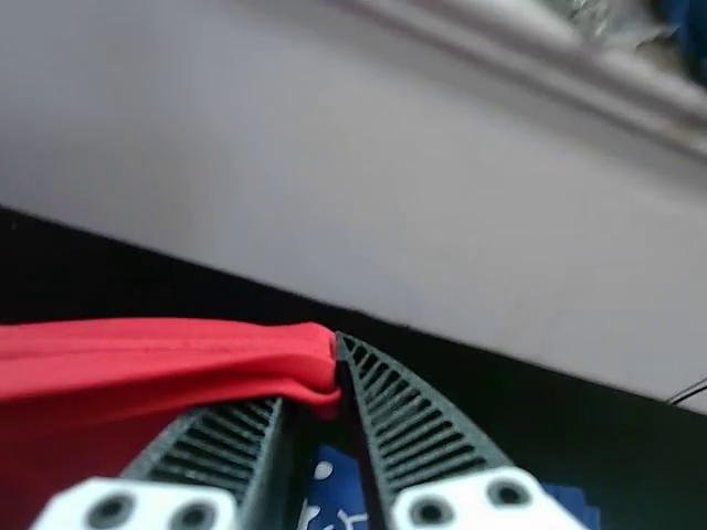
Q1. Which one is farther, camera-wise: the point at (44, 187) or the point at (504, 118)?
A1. The point at (44, 187).

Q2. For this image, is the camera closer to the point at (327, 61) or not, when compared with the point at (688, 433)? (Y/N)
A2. Y.

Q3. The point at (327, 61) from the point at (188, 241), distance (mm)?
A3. 202 mm.

